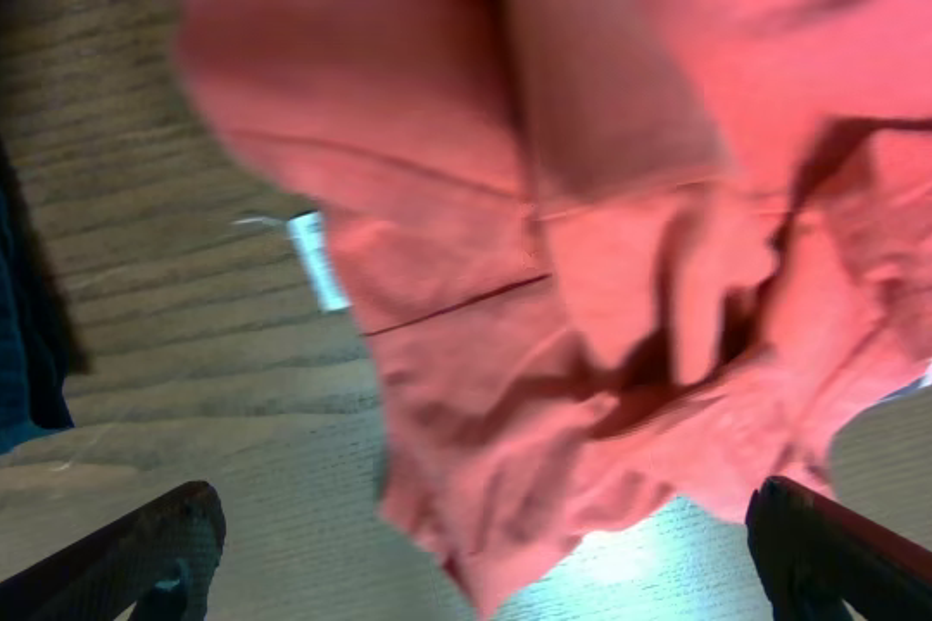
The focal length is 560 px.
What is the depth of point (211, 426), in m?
0.197
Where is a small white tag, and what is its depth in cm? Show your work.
Location: (304, 225)
Endpoints: (302, 216), (333, 310)
Span in the image = √((333 - 302)² + (310 - 216)²) = 99 px
Physical span ≈ 3.2 cm
Distance from the camera = focal length · physical span / span in the image = 560 · 3.2 / 99 = 18.1 cm
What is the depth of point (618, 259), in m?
0.158
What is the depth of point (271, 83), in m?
0.140
